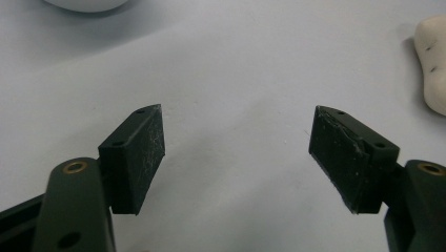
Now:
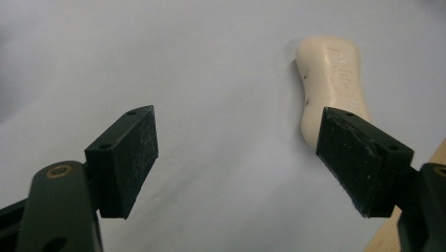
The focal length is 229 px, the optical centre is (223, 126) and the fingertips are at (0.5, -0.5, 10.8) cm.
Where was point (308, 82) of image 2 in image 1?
[434, 51]
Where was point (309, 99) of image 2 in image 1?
[437, 65]
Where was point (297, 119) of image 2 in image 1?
[415, 86]
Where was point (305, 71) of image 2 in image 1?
[430, 43]
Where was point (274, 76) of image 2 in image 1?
[389, 48]
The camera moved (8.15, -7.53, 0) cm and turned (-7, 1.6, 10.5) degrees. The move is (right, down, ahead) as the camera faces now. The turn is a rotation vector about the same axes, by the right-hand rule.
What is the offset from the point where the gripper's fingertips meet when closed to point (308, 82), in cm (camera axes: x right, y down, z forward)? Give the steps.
Same point in image 1: (434, 51)
Lens distortion: small
Without the rotation = (434, 51) rotated by (7, -1.6, -10.5) degrees = (414, -18)
Shift in x = 414 − 308 = 106 px
Pixels from centre = 414 − 223 = 191 px
Depth = (focal length × move right − pixels from centre × move ahead) / shift = (229 × 8.15 − 191 × 0) / 106 = (1866.35 − 0) / 106 = 1866.35 / 106 = 17.6 cm
Right of the camera = (x − centre x) × depth / focal length = (308 − 223) × 17.6 / 229 = 6.5 cm
Down from the camera = (y − centre y) × depth / focal length = (82 − 126) × 17.6 / 229 = -3.4 cm
From the fingertips = (right, down, depth) − fingertips = (6.5, -3.4, 17.6) − (0.5, -0.5, 10.8) = (6.0, -2.9, 6.8) cm
Between the fingers? no
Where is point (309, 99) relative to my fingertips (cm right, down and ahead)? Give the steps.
Same point in image 1: (437, 65)
Lens distortion: small
Without the rotation = (437, 65) rotated by (7, -1.6, -10.5) degrees = (418, -3)
Shift in x = 418 − 309 = 109 px
Pixels from centre = 418 − 223 = 195 px
Depth = (focal length × move right − pixels from centre × move ahead) / shift = (229 × 8.15 − 195 × 0) / 109 = (1866.35 − 0) / 109 = 1866.35 / 109 = 17.1 cm
Right of the camera = (x − centre x) × depth / focal length = (309 − 223) × 17.1 / 229 = 6.4 cm
Down from the camera = (y − centre y) × depth / focal length = (99 − 126) × 17.1 / 229 = -2.0 cm
From the fingertips = (right, down, depth) − fingertips = (6.4, -2.0, 17.1) − (0.5, -0.5, 10.8) = (5.9, -1.5, 6.3) cm
Between the fingers? no
